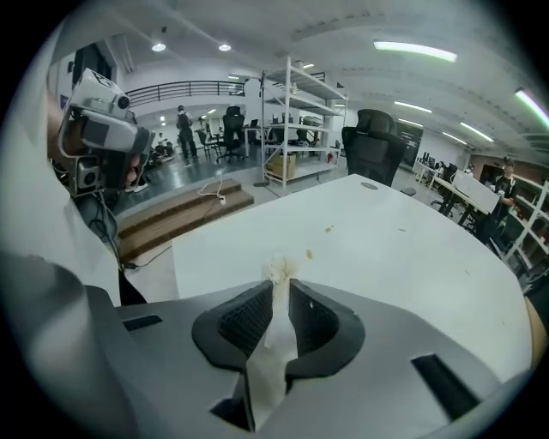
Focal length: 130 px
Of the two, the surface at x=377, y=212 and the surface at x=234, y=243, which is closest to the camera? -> The surface at x=234, y=243.
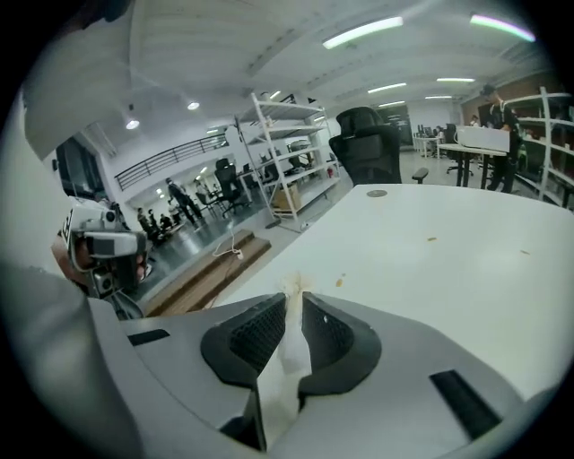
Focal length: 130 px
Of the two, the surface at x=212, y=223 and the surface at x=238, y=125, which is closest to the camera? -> The surface at x=238, y=125.
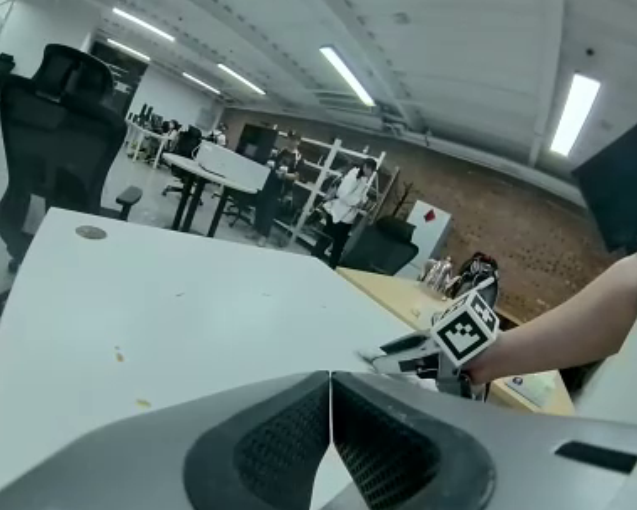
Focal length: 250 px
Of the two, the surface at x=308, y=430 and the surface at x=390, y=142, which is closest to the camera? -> The surface at x=308, y=430.
